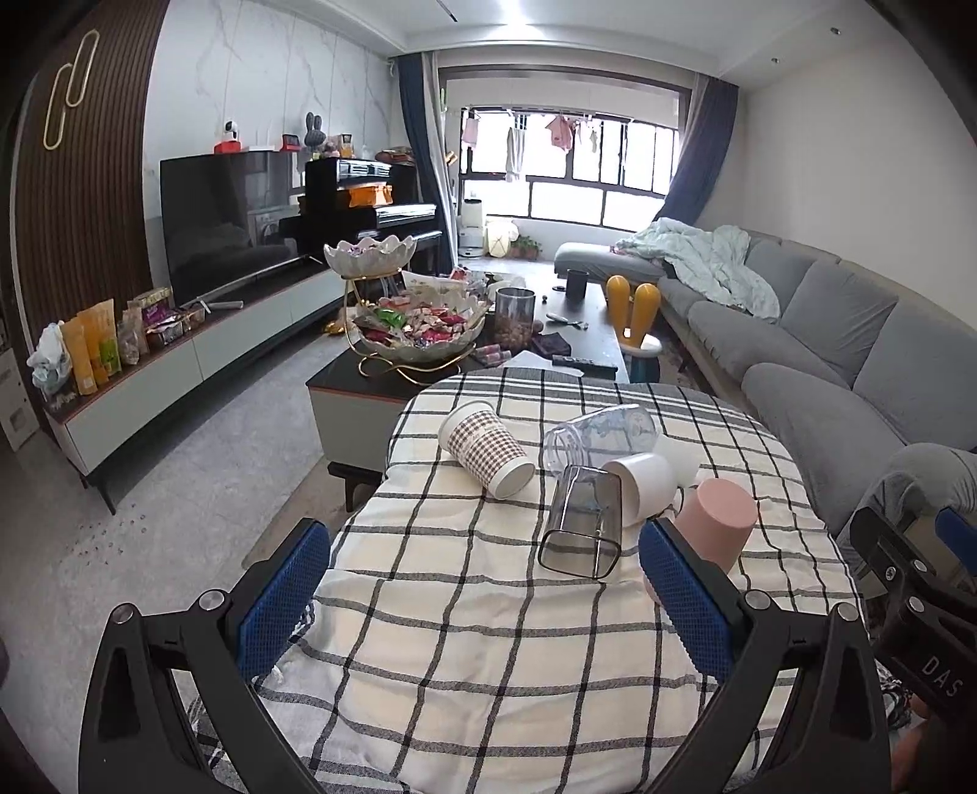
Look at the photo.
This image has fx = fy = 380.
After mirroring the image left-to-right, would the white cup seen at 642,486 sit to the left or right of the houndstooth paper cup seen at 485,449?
left

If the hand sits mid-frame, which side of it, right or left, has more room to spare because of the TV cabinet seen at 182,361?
right

